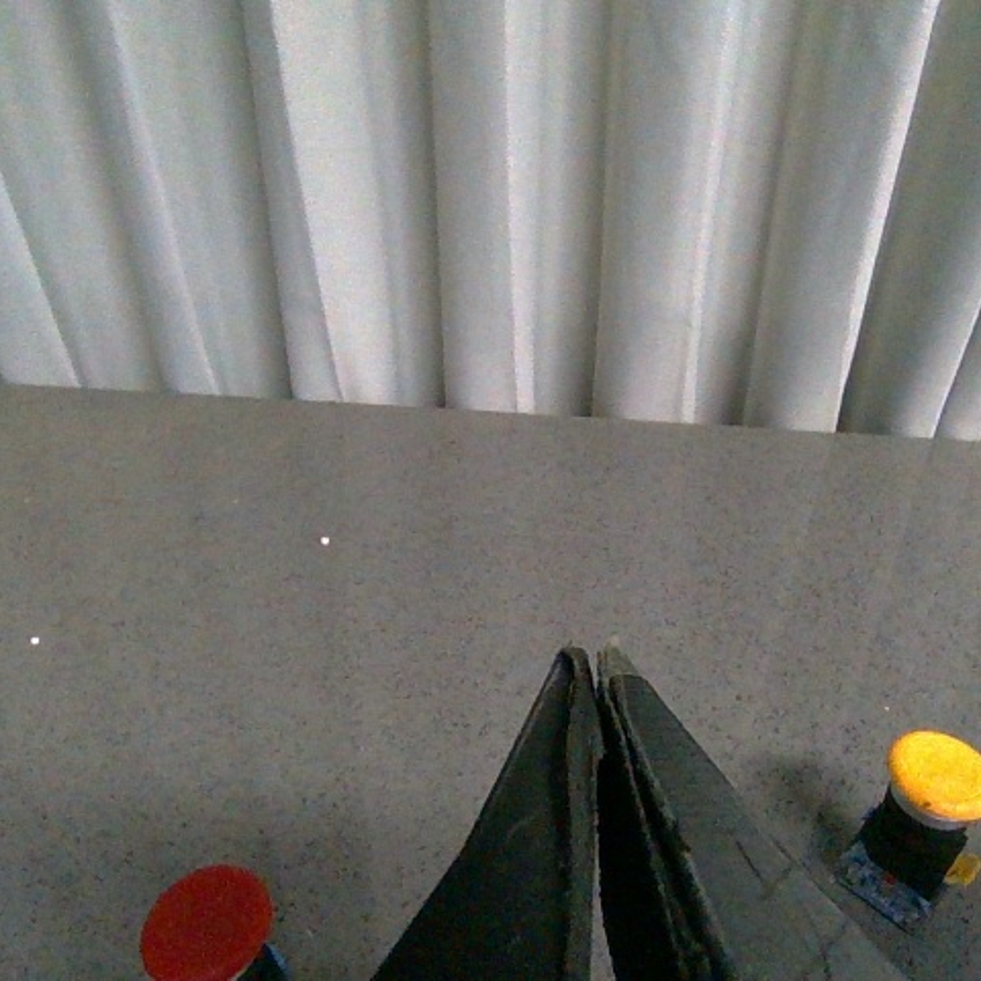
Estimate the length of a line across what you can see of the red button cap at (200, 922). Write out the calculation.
Actual size ≈ 3.5 cm
Endpoints: (146, 922), (270, 922)
Apparent size = 270 - 146 = 124 px
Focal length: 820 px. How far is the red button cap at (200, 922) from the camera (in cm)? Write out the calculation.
Distance from the camera = focal length · actual size / apparent size = 820 · 3.5 / 124 = 23.1 cm
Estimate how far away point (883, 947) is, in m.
0.31
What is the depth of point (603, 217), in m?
0.63
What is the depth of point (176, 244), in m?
0.64
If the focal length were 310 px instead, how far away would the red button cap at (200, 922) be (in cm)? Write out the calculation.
Distance from the camera = focal length · actual size / apparent size = 310 · 3.5 / 124 = 8.8 cm
